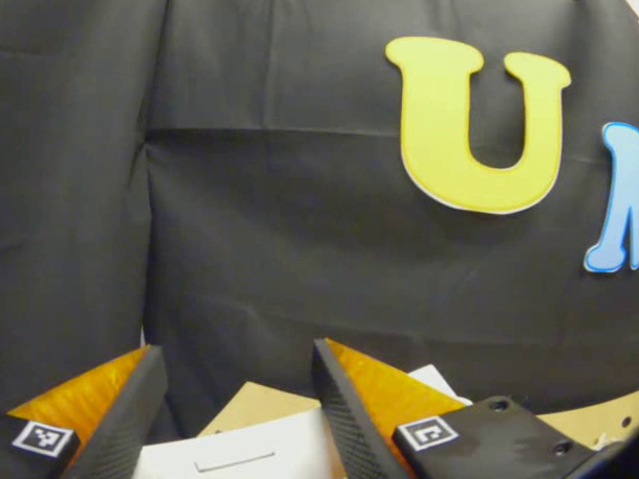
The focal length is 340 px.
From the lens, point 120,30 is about 46.3 centimetres away.
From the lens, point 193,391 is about 78.6 centimetres away.
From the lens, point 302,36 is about 53.0 centimetres away.
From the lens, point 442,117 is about 50.7 centimetres away.
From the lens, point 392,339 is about 62.3 centimetres away.
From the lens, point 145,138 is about 62.3 centimetres away.
